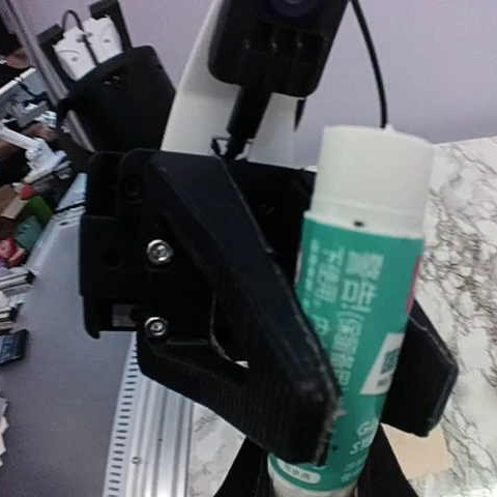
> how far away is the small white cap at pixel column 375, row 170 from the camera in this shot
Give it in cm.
4.6 cm
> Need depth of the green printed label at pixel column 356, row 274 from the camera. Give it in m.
0.048 m
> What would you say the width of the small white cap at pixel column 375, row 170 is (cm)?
1.6 cm
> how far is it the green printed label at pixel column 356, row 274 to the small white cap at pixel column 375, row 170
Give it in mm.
14 mm
